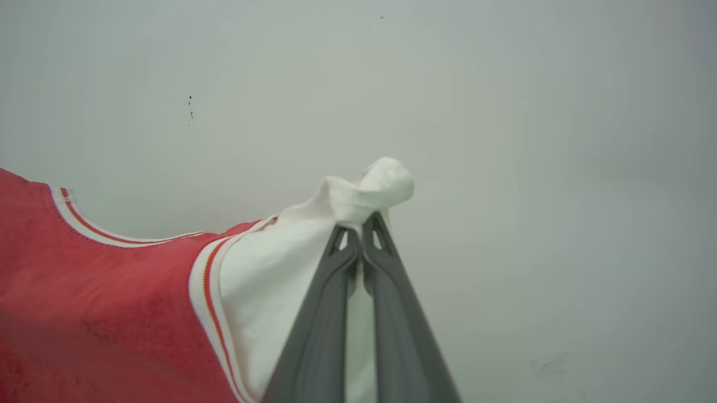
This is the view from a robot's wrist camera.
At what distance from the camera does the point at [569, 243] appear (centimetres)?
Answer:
approx. 42.3 cm
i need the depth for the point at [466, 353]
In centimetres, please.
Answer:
approx. 48.3 cm
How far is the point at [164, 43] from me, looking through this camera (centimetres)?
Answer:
approx. 41.9 cm
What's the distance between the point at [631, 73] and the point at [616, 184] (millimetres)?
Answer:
approx. 157 mm
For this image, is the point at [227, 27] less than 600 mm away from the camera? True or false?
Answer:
true
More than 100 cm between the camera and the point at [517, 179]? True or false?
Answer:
false
